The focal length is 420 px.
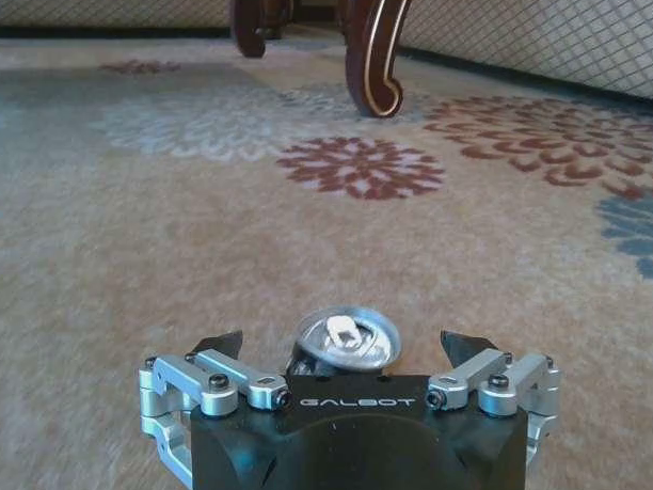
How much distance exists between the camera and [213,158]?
0.528 meters

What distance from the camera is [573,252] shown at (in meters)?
0.380

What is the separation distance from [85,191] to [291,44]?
1.366 meters

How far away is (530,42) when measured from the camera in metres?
0.978

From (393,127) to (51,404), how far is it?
60.3 cm

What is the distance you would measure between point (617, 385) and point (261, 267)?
0.821 ft

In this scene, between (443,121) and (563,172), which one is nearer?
(563,172)

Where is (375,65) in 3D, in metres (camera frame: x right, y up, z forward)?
(0.081, 0.299, 0.693)

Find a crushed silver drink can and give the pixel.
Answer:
(345, 341)

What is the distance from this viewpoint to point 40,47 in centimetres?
121.7

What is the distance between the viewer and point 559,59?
0.934m

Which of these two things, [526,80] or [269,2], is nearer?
[526,80]

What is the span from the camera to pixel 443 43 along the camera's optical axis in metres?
1.212

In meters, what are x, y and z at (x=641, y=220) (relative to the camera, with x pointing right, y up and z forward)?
(0.338, 0.026, 0.446)

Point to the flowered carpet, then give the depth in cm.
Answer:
(200, 218), 39.6 cm

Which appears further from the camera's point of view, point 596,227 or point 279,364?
point 596,227

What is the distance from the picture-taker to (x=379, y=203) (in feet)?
1.459

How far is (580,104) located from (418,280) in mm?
856

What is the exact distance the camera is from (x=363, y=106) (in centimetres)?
73.1
